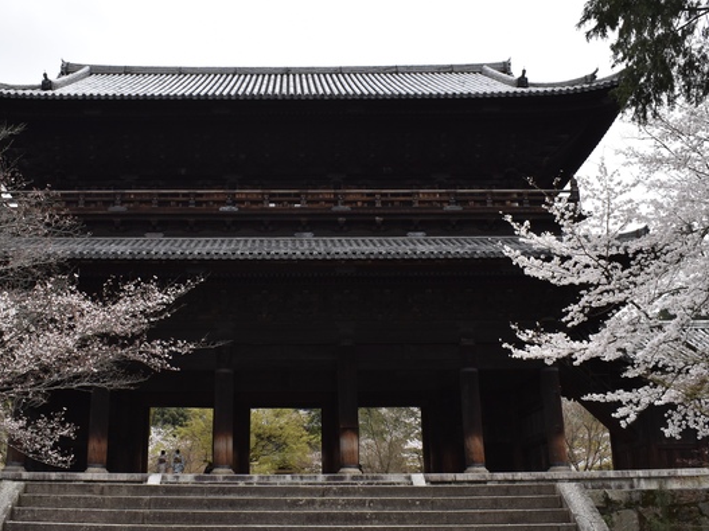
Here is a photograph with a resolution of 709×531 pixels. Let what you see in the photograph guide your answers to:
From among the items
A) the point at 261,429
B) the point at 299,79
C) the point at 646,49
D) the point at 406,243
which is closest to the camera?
the point at 646,49

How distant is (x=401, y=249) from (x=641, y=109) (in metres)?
5.26

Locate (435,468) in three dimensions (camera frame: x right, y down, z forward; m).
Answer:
(1.92, 4.88, 18.34)

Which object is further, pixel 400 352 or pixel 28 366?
pixel 400 352

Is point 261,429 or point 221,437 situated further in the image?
point 261,429

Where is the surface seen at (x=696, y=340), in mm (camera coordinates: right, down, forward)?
(7096, 1552, 16174)

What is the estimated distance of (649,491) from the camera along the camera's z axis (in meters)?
11.1

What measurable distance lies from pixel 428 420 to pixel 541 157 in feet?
23.0

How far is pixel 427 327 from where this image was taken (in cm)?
1523

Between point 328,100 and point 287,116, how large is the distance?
108cm

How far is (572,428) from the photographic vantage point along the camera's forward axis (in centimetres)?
3743

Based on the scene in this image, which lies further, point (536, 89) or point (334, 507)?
point (536, 89)

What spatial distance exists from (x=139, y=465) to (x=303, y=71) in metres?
12.8

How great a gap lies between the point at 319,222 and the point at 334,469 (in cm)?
566

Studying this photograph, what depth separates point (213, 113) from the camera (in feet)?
54.3

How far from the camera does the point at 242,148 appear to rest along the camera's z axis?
1721 centimetres

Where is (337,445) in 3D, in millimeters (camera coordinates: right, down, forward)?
(-417, 4119, 17235)

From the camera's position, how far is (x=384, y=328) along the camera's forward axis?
1522 cm

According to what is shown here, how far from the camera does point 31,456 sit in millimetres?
13696

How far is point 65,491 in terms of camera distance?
1013 cm

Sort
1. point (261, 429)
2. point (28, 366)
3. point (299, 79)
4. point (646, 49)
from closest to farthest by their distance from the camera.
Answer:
point (646, 49)
point (28, 366)
point (299, 79)
point (261, 429)

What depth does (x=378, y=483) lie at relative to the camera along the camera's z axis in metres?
11.4

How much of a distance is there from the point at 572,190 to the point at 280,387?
784 cm
